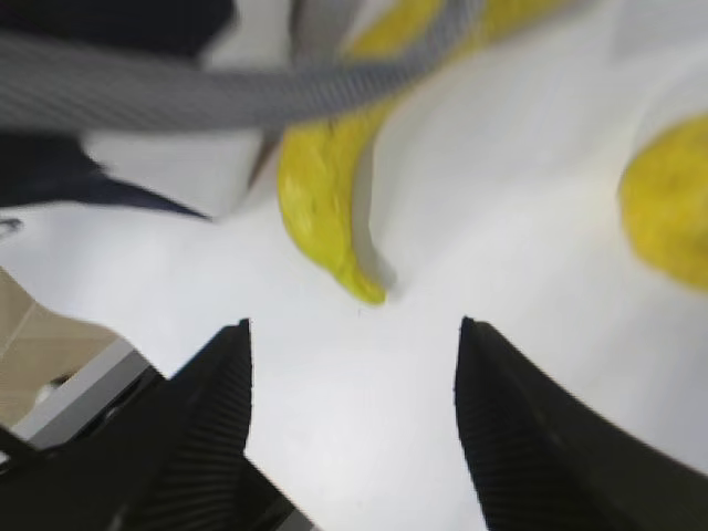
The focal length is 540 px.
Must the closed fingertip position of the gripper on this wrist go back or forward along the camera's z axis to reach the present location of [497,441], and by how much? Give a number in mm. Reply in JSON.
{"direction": "back", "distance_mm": 27}

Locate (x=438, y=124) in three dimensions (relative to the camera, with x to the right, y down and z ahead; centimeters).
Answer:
(5.4, -7.9, 35.5)

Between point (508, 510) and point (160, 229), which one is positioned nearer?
point (508, 510)

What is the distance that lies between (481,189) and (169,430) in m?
0.294

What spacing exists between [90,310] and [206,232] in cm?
8.9

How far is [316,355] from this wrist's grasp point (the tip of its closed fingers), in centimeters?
22.3

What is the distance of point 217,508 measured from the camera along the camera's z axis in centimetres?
9.6

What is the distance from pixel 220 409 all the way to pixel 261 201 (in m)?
0.266

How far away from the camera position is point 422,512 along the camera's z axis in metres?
0.320

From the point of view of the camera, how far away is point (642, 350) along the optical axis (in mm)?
321

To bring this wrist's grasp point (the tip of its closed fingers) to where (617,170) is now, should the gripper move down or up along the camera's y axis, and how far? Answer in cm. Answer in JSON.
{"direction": "up", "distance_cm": 7.2}

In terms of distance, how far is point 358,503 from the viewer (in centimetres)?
32.4

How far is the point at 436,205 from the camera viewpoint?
345 mm

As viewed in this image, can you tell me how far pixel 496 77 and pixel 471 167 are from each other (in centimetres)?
6.3

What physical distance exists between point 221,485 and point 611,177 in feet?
1.035

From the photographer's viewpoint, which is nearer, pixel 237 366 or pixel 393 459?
pixel 237 366

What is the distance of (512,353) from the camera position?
10.2cm

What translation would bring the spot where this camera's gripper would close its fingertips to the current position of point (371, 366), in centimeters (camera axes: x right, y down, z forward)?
(1.0, 4.9, 21.3)

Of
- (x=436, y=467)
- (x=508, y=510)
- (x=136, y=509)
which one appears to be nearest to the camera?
(x=136, y=509)

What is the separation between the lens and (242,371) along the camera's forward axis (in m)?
0.110

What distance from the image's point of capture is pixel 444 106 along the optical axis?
0.356m

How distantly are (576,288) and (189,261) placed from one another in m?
0.243

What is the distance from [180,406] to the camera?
8.4 cm

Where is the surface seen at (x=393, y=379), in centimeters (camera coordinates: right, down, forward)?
(2.2, 8.2, 33.2)

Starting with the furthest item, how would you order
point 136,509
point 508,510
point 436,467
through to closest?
point 436,467 → point 508,510 → point 136,509

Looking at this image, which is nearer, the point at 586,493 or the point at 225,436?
the point at 586,493

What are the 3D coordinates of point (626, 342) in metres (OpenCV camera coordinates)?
(0.159, 0.057, 0.323)
